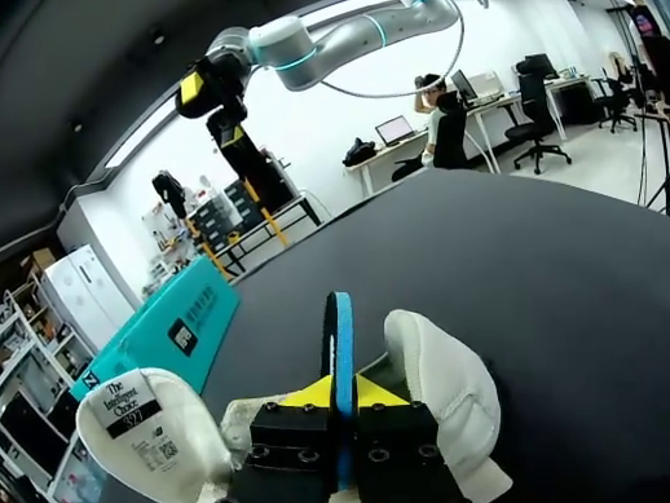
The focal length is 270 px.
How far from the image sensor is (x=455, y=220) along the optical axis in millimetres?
427

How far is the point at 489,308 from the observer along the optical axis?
0.756 ft

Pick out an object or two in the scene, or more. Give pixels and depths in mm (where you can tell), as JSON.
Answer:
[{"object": "thin blue insole", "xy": [342, 343]}, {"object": "shoe", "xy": [453, 388]}, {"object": "labelled tongue", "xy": [140, 429], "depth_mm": 92}]

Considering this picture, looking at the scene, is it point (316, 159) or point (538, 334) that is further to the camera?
point (316, 159)

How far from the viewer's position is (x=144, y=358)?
301mm

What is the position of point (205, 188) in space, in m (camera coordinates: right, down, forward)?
(-1.560, -0.783, 2.969)

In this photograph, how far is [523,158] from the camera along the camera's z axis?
2.539 m

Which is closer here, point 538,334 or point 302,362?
point 538,334

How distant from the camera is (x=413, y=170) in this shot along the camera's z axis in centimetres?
226.1

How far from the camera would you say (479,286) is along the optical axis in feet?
0.871

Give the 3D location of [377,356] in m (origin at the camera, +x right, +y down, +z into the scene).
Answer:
(0.043, 0.106, 0.261)

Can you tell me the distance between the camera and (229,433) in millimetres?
113

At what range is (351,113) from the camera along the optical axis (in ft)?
9.270

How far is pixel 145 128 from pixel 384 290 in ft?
11.222

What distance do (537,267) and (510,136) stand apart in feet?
8.947

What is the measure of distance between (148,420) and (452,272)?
334 mm

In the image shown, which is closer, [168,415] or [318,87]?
[168,415]

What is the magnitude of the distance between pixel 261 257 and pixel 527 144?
3.849 meters
